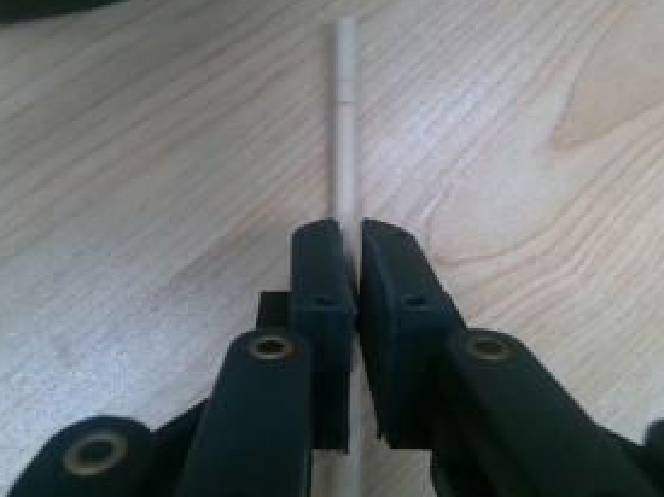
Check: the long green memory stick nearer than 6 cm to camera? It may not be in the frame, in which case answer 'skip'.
skip
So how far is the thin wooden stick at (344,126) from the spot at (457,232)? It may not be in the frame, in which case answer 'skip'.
3.6 cm
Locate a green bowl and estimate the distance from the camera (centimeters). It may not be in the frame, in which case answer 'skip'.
skip
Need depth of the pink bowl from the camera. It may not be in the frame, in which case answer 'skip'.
skip
